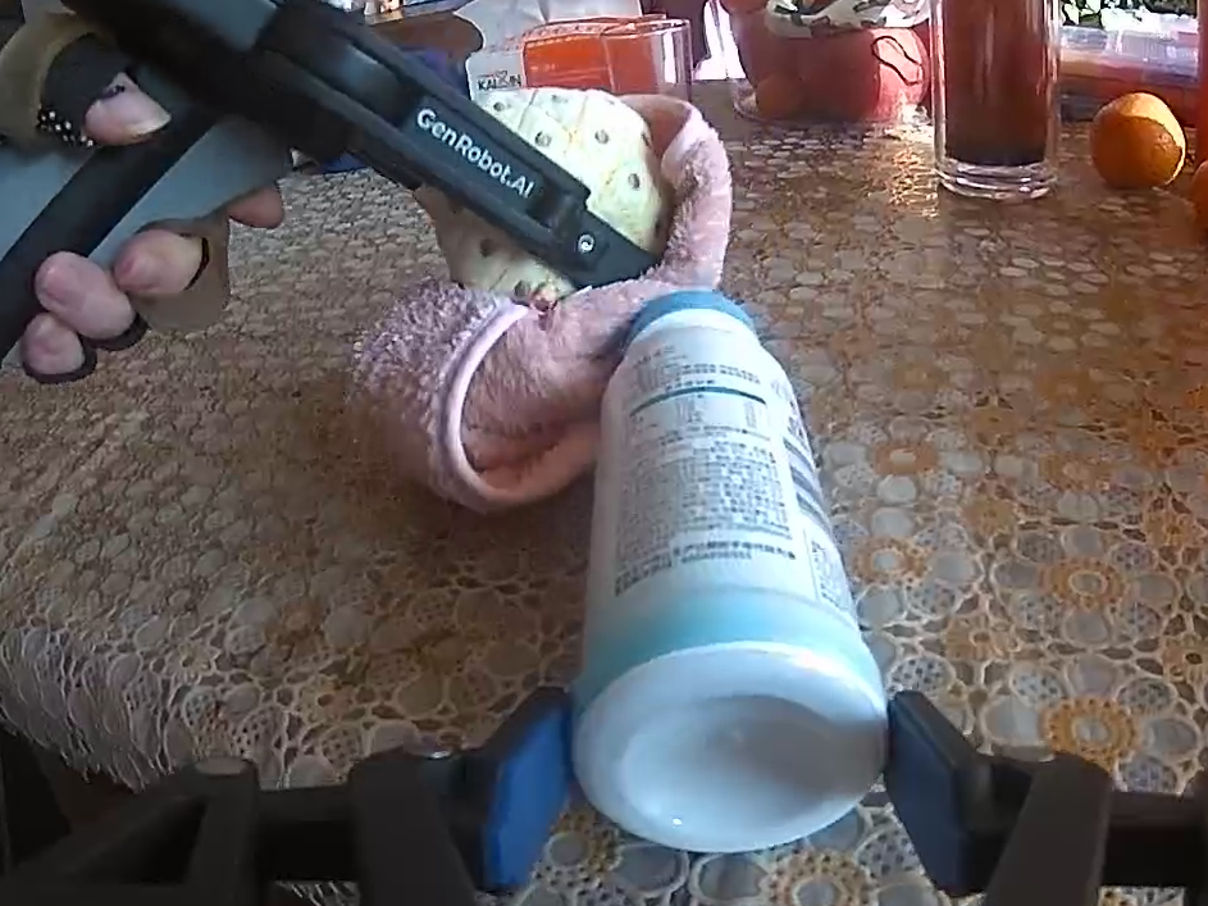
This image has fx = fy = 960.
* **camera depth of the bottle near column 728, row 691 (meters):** 0.13
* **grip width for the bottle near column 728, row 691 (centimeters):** 4
